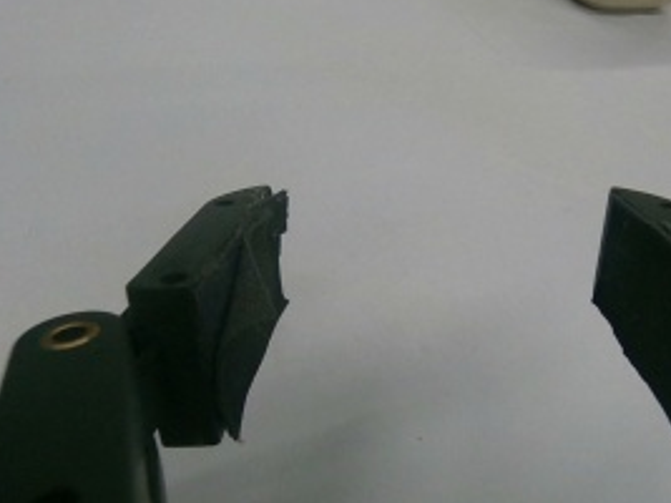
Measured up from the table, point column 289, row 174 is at 0 centimetres.
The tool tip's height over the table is 5 centimetres.
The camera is 12 centimetres above the table.
